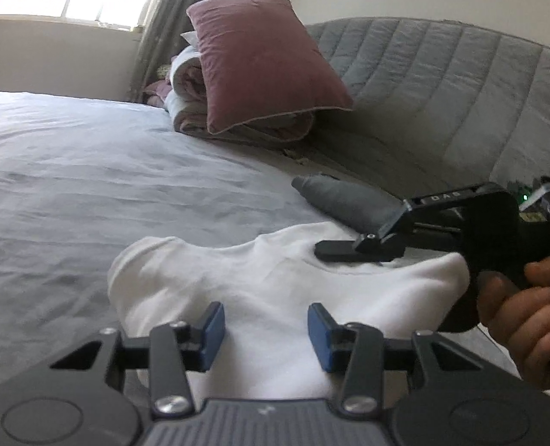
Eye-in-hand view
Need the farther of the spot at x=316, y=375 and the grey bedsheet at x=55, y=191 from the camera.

The grey bedsheet at x=55, y=191

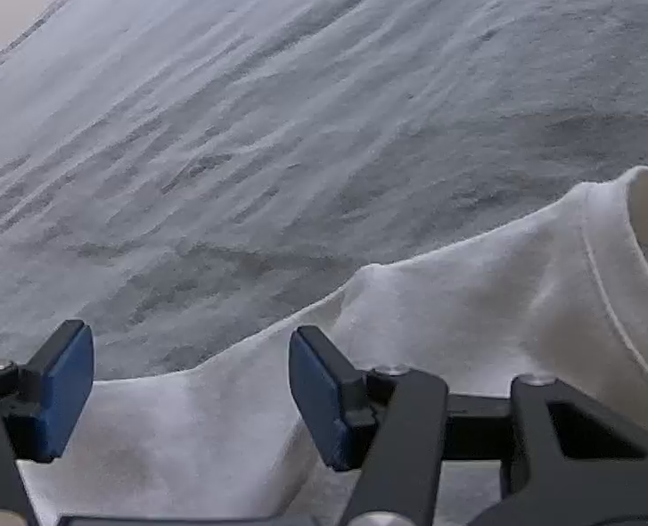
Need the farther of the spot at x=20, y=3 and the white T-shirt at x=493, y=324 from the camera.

The spot at x=20, y=3

